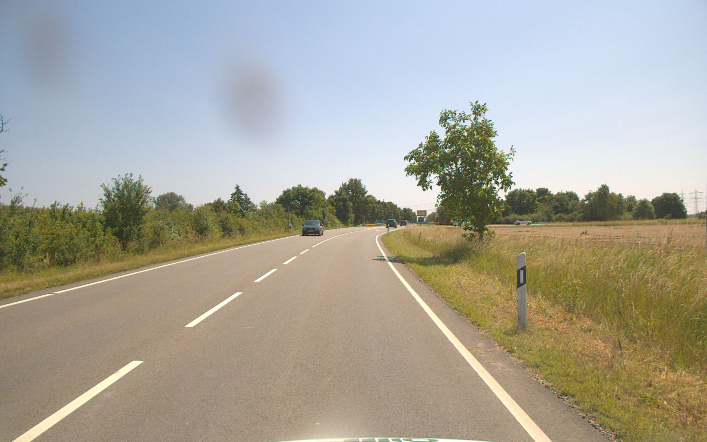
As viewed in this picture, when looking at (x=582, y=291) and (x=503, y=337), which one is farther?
(x=582, y=291)

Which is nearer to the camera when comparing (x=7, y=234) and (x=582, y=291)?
(x=582, y=291)

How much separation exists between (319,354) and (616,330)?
462 cm

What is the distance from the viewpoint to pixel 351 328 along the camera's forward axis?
8.33 m

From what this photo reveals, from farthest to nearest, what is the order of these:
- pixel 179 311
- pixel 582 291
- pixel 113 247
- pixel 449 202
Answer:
pixel 449 202 > pixel 113 247 > pixel 582 291 > pixel 179 311

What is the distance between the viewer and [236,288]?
12890mm

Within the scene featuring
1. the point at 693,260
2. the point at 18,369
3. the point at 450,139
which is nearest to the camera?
the point at 18,369

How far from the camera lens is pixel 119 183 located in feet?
81.0

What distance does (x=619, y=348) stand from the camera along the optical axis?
7.55 m

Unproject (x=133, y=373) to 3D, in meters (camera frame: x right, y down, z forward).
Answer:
(-2.24, 1.48, 5.91)

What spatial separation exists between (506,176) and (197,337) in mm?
17497

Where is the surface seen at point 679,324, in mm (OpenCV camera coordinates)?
(3856, 1229, 7150)

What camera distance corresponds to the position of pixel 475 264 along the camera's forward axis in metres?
19.2

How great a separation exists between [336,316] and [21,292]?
6786mm

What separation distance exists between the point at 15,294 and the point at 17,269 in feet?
19.1

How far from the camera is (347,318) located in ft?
30.3

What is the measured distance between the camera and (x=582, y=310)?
9.98 metres

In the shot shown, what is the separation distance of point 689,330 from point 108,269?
50.9ft

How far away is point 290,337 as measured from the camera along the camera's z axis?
7.75 metres

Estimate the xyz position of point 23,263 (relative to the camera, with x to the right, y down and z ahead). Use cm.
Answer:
(-940, 123, 1665)

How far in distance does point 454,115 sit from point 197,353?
19521mm

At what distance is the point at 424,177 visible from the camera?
24.3 metres

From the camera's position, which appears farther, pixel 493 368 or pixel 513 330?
pixel 513 330
